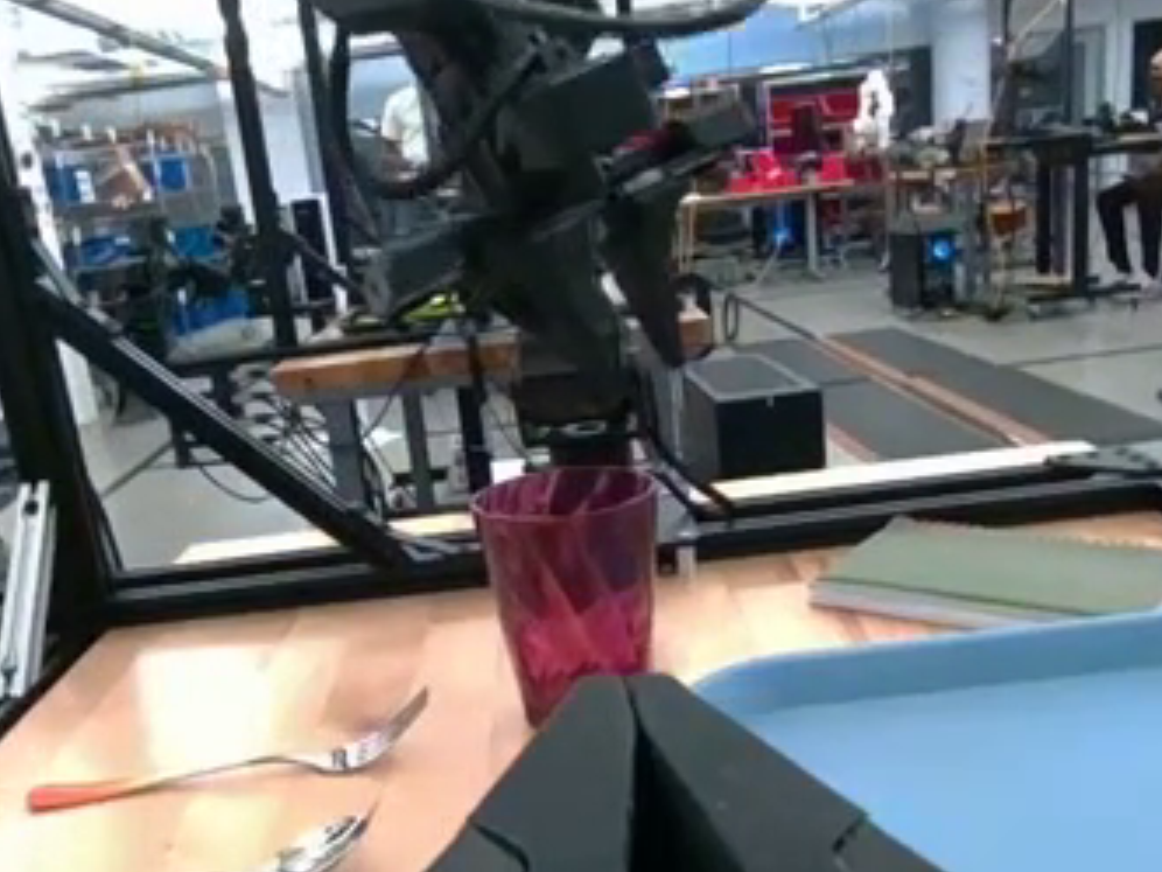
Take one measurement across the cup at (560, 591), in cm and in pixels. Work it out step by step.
Real size ≈ 7.5 cm
Opposite edges: (499, 607), (652, 569)
Size in the image = √((652 − 499)² + (607 − 569)²) = 158 px
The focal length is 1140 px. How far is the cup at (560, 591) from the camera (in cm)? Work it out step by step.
Distance from the camera = focal length × real size / size in the image = 1140 × 7.5 / 158 = 54.1 cm
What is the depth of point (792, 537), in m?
0.763
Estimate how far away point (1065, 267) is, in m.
5.021
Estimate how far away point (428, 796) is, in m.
0.503
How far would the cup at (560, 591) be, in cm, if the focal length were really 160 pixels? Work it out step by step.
Distance from the camera = focal length × real size / size in the image = 160 × 7.5 / 158 = 7.6 cm
